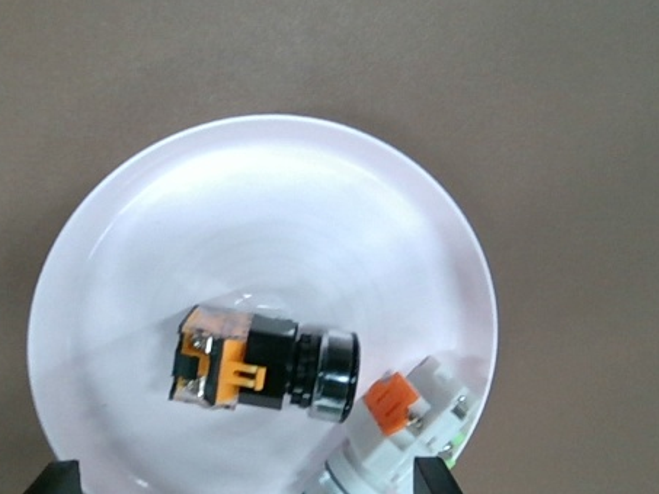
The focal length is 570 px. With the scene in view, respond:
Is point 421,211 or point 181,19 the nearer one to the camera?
point 181,19

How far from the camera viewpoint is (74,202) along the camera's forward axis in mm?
212

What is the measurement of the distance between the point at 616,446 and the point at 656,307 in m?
0.071

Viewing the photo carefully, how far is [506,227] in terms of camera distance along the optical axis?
25.1 cm

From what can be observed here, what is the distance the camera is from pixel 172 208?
21.5 cm

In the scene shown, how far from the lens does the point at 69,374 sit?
212 mm

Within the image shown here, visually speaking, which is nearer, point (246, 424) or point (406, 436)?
point (406, 436)

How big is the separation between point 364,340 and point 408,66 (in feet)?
0.377

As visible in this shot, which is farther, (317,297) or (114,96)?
(317,297)

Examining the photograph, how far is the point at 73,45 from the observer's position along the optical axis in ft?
0.664

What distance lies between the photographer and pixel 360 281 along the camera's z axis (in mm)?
238

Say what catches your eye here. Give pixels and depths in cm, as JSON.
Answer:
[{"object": "silver-and-white component", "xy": [387, 442], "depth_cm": 21.6}, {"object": "orange switch", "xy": [259, 365], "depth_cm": 19.8}]

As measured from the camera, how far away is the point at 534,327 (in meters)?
0.262

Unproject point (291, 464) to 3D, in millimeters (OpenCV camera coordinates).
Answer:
(-17, 96, 244)

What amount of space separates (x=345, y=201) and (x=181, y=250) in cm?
6.9

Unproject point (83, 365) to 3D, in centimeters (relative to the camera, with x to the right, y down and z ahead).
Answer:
(-9.8, 4.7, 21.6)

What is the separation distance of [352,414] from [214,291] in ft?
0.262

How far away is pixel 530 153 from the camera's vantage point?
0.812ft
